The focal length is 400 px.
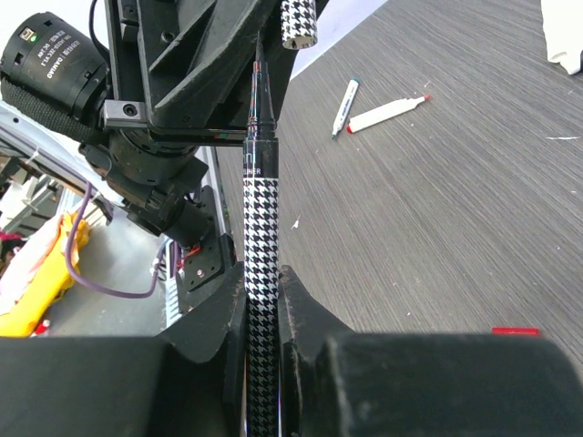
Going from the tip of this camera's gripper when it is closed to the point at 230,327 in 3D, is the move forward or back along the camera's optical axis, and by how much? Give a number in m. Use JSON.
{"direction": "back", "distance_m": 0.063}

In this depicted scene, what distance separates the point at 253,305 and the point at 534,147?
38.0cm

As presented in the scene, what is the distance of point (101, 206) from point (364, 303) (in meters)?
0.698

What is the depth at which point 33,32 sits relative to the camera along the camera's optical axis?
0.734 feet

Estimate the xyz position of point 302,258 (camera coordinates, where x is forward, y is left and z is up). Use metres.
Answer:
(0.479, -0.013, -0.048)

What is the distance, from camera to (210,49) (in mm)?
138

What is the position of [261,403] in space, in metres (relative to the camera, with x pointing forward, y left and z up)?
(0.103, 0.008, -0.049)

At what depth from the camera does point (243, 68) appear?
0.135 meters

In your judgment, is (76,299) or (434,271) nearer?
(434,271)

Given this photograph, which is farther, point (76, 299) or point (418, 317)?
point (76, 299)

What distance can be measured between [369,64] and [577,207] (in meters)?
0.374

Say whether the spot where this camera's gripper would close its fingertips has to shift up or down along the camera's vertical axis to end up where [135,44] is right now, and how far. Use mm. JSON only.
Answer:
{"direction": "up", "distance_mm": 99}

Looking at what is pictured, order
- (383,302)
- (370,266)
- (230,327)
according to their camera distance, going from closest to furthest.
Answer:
(230,327), (383,302), (370,266)

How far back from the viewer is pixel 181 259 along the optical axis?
0.608 meters

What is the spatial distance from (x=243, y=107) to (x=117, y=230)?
751 mm

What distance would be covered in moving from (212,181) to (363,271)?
364 mm

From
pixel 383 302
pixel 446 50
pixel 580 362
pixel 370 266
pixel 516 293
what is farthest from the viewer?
pixel 446 50

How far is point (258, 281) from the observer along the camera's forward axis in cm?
10.4

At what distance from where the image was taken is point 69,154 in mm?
707

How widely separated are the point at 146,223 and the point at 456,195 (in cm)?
38.3

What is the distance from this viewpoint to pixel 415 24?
59.4cm

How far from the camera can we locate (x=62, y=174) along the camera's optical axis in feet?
2.418

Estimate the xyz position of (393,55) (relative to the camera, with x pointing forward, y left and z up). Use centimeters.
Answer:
(58.5, -14.8, 23.7)

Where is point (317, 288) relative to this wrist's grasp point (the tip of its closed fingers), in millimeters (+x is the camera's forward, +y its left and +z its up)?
(293, -40, -58)

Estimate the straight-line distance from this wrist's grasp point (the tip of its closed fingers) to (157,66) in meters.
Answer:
0.092

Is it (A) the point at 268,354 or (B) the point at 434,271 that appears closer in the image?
(A) the point at 268,354

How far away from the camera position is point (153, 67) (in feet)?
0.513
